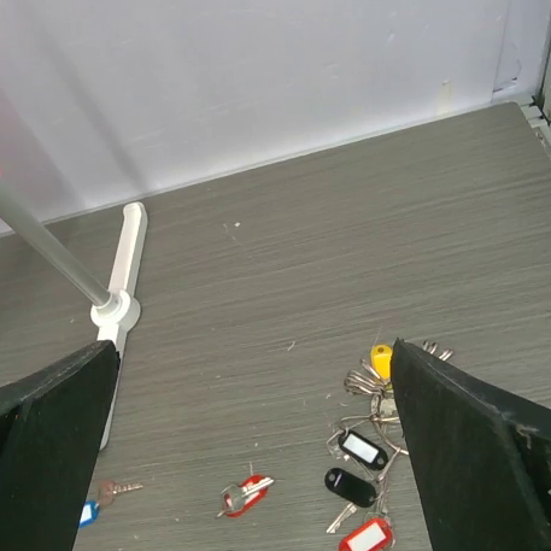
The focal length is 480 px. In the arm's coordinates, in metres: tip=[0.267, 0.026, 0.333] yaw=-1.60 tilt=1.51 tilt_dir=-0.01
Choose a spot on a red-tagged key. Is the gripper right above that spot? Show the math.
Red-tagged key: pixel (374, 535)
Going straight down, the gripper lands at: (369, 530)
Offset right in the image ≈ 0.004 m
Offset up in the image ≈ -0.004 m
Image right, in the arm's axes = (cos(yaw), sin(yaw)) = (cos(-1.60), sin(-1.60)) = (-0.029, -1.000)
Image up, in the arm's axes = (-sin(yaw), cos(yaw)) = (1.000, -0.029)
Move = offset right × image right + offset up × image up = 0.004 × (-0.029, -1.000) + (-0.004) × (1.000, -0.029) = (-0.004, -0.004) m
Target = tip + move = (0.267, 0.026) + (-0.004, -0.004) = (0.263, 0.022) m
Distance to move = √((-0.004)² + (-0.004)²) = 0.006 m
Lined up (within 0.02 m)? 0.006 < 0.02, so yes
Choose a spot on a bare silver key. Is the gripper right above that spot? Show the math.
Bare silver key: pixel (350, 509)
Going straight down, the gripper lands at: (369, 530)
Offset right in the image ≈ -0.014 m
Offset up in the image ≈ 0.019 m
Image right, in the arm's axes = (cos(yaw), sin(yaw)) = (cos(-1.60), sin(-1.60)) = (-0.029, -1.000)
Image up, in the arm's axes = (-sin(yaw), cos(yaw)) = (1.000, -0.029)
Move = offset right × image right + offset up × image up = -0.014 × (-0.029, -1.000) + 0.019 × (1.000, -0.029) = (0.019, 0.013) m
Target = tip + move = (0.267, 0.026) + (0.019, 0.013) = (0.286, 0.039) m
Distance to move = √(0.019² + 0.013²) = 0.023 m
Lined up (within 0.02 m)? 0.023 ≥ 0.02, so no
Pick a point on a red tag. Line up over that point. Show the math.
Red tag: pixel (256, 479)
Going straight down, the gripper lands at: (369, 530)
Offset right in the image ≈ -0.100 m
Offset up in the image ≈ 0.051 m
Image right, in the arm's axes = (cos(yaw), sin(yaw)) = (cos(-1.60), sin(-1.60)) = (-0.029, -1.000)
Image up, in the arm's axes = (-sin(yaw), cos(yaw)) = (1.000, -0.029)
Move = offset right × image right + offset up × image up = -0.100 × (-0.029, -1.000) + 0.051 × (1.000, -0.029) = (0.054, 0.099) m
Target = tip + move = (0.267, 0.026) + (0.054, 0.099) = (0.321, 0.125) m
Distance to move = √(0.054² + 0.099²) = 0.113 m
Already lined up (within 0.02 m)? 0.113 ≥ 0.02, so no
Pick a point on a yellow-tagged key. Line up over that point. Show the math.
Yellow-tagged key: pixel (381, 352)
Going straight down, the gripper lands at: (369, 530)
Offset right in the image ≈ 0.035 m
Offset up in the image ≈ 0.164 m
Image right, in the arm's axes = (cos(yaw), sin(yaw)) = (cos(-1.60), sin(-1.60)) = (-0.029, -1.000)
Image up, in the arm's axes = (-sin(yaw), cos(yaw)) = (1.000, -0.029)
Move = offset right × image right + offset up × image up = 0.035 × (-0.029, -1.000) + 0.164 × (1.000, -0.029) = (0.163, -0.040) m
Target = tip + move = (0.267, 0.026) + (0.163, -0.040) = (0.430, -0.014) m
Distance to move = √(0.163² + (-0.040)²) = 0.168 m
Already lined up (within 0.02 m)? 0.168 ≥ 0.02, so no
